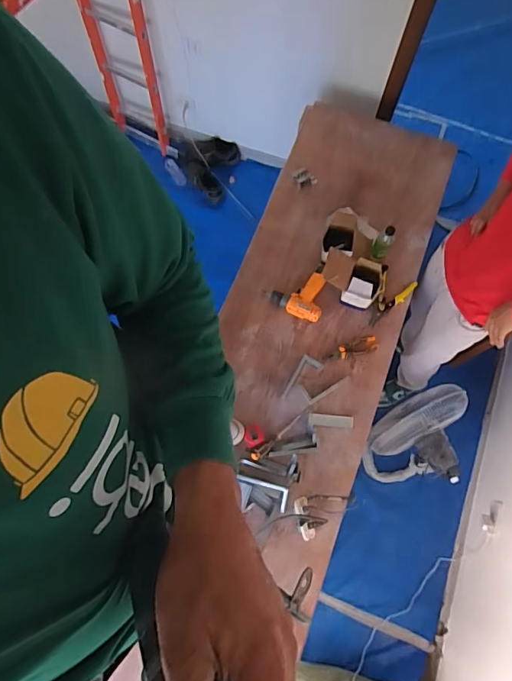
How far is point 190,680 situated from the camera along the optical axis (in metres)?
0.239

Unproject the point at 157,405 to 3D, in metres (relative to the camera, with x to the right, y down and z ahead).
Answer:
(-0.075, 0.049, 0.341)

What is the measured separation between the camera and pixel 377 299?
151.9 centimetres

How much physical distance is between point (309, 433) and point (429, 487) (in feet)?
2.665

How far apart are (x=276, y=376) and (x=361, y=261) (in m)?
0.465

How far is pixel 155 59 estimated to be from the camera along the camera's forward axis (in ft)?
6.731

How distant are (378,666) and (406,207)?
176.0 centimetres

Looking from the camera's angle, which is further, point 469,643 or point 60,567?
point 469,643

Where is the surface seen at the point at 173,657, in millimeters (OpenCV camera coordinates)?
(-45, 172, 248)

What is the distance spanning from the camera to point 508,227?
114.2 cm

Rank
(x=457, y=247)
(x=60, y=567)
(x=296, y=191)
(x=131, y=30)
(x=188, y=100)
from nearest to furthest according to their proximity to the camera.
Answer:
1. (x=60, y=567)
2. (x=457, y=247)
3. (x=296, y=191)
4. (x=131, y=30)
5. (x=188, y=100)

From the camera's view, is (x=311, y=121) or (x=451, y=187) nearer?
(x=311, y=121)

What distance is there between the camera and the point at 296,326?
153.2 centimetres

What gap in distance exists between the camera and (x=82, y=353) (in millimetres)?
235

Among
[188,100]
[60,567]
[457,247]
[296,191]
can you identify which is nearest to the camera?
[60,567]

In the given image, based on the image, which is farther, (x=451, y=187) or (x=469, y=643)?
(x=451, y=187)

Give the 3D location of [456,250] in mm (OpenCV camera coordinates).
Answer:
(607, -272, 1354)

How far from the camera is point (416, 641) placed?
179.3 centimetres

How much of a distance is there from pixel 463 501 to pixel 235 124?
205.9cm

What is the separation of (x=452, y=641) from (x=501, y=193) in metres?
1.629

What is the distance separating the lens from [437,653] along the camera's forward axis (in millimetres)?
1748

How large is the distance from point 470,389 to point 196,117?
1879 millimetres

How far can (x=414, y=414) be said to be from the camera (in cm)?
167.2
